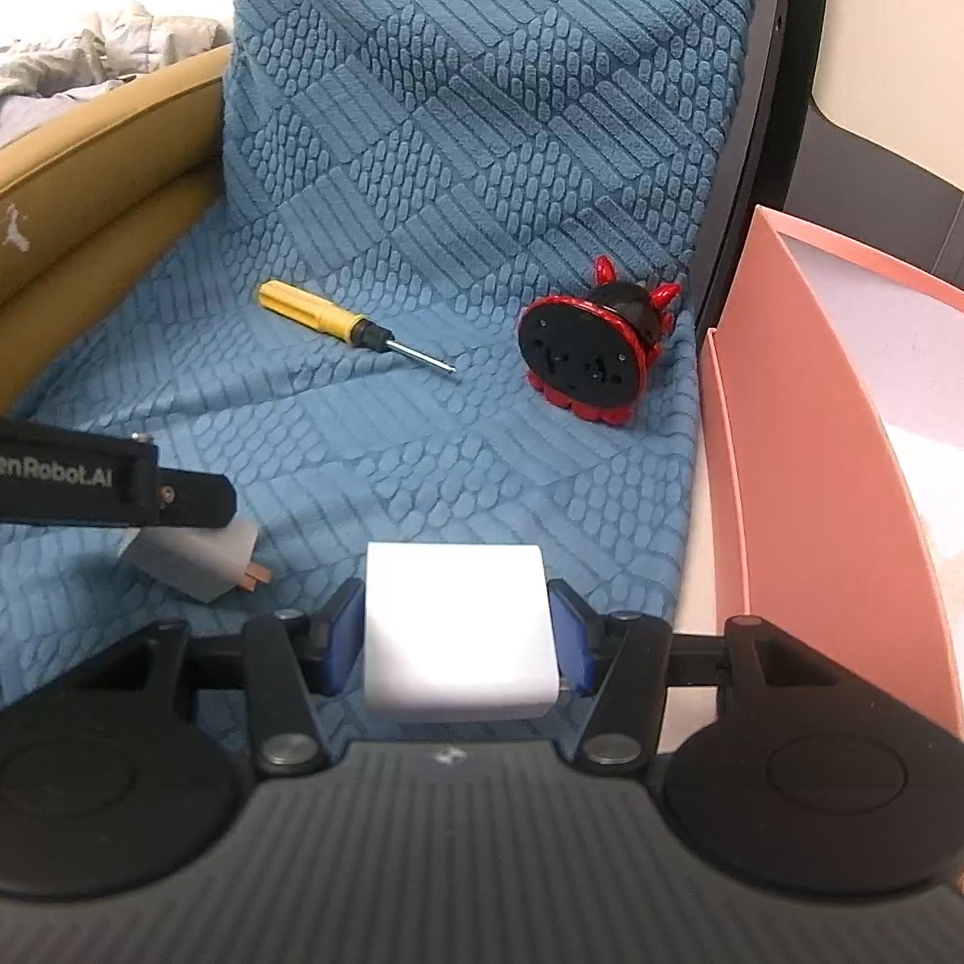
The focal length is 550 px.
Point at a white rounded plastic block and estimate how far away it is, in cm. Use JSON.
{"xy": [457, 621], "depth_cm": 11.9}
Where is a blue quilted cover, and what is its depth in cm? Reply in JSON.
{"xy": [433, 165], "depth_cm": 28.7}
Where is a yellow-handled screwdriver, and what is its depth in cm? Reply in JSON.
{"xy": [309, 309], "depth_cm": 31.6}
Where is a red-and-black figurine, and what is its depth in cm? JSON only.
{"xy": [589, 353], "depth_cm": 26.5}
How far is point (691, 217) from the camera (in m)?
0.254
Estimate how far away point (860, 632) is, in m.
0.124
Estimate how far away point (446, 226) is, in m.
0.304
